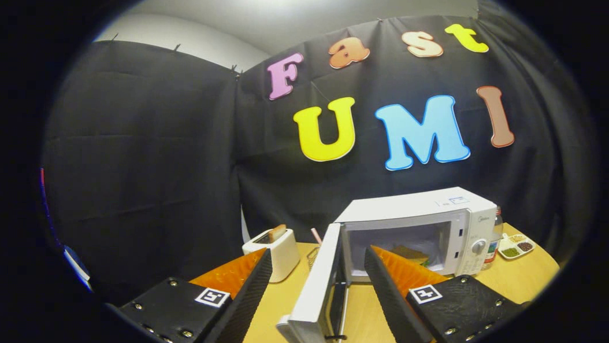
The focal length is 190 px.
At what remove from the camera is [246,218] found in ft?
3.631

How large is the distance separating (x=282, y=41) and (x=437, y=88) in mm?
2377

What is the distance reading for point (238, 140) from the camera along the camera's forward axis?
3.653ft

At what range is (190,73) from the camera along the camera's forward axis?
847mm

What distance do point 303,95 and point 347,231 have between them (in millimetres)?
809

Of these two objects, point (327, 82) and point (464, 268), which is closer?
point (464, 268)

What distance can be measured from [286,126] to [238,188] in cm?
50.6

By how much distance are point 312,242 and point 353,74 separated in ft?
3.159

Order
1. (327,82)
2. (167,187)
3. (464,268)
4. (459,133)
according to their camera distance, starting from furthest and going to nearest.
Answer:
(327,82)
(167,187)
(459,133)
(464,268)

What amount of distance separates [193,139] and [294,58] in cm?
79.1

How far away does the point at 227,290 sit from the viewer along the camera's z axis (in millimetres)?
79

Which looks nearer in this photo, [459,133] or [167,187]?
[459,133]

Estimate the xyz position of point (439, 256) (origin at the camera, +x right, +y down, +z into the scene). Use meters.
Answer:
(0.358, 0.261, 0.360)

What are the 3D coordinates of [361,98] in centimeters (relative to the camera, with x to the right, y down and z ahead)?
(24.9, -37.9, 76.2)

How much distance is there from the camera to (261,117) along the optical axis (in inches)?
41.69

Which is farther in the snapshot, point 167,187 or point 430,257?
point 167,187

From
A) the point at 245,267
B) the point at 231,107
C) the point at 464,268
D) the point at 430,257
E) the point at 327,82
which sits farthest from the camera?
the point at 231,107

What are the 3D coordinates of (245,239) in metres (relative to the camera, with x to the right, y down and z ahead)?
(-0.381, 0.490, 1.099)

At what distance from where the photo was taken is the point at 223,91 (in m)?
1.069

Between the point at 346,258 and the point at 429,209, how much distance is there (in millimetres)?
248

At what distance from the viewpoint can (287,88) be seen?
3.207ft

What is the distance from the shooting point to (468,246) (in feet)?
0.875

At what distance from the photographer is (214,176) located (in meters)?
0.968
